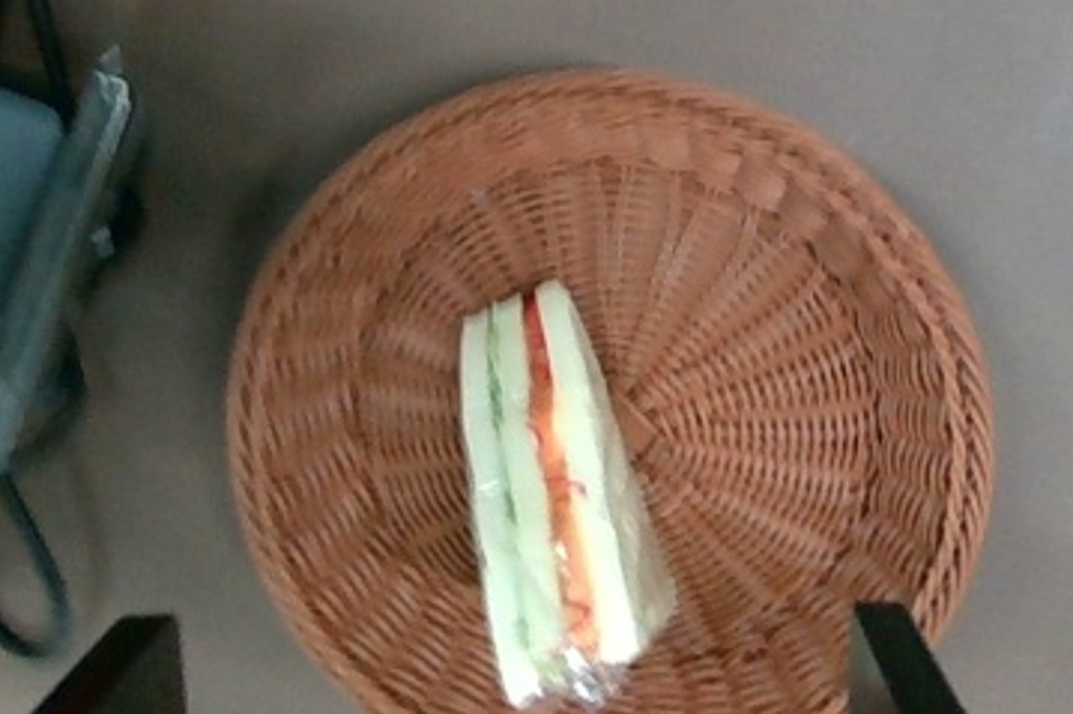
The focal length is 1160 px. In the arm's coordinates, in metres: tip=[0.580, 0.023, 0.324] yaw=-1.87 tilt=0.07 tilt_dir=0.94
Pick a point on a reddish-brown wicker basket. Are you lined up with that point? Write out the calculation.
Reddish-brown wicker basket: at (775, 321)
Where the gripper would land: (694, 267)
Offset right in the image ≈ 0.033 m
Offset up in the image ≈ -0.021 m
Image right, in the arm's axes = (cos(yaw), sin(yaw)) = (cos(-1.87), sin(-1.87)) = (-0.295, -0.956)
Image up, in the arm's axes = (-sin(yaw), cos(yaw)) = (0.956, -0.295)
Move = offset right × image right + offset up × image up = 0.033 × (-0.295, -0.956) + (-0.021) × (0.956, -0.295) = (-0.030, -0.025) m
Target = tip + move = (0.580, 0.023) + (-0.030, -0.025) = (0.550, -0.002) m
Length of the move = √((-0.030)² + (-0.025)²) = 0.039 m
Lined up (within 0.02 m)? 0.039 ≥ 0.02, so no
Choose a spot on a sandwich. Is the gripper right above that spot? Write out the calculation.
Sandwich: at (578, 587)
Where the gripper would land: (694, 267)
Offset right in the image ≈ -0.035 m
Offset up in the image ≈ -0.093 m
Image right, in the arm's axes = (cos(yaw), sin(yaw)) = (cos(-1.87), sin(-1.87)) = (-0.295, -0.956)
Image up, in the arm's axes = (-sin(yaw), cos(yaw)) = (0.956, -0.295)
Move = offset right × image right + offset up × image up = -0.035 × (-0.295, -0.956) + (-0.093) × (0.956, -0.295) = (-0.079, 0.061) m
Target = tip + move = (0.580, 0.023) + (-0.079, 0.061) = (0.501, 0.084) m
Length of the move = √((-0.079)² + 0.061²) = 0.100 m
Lined up (within 0.02 m)? 0.100 ≥ 0.02, so no
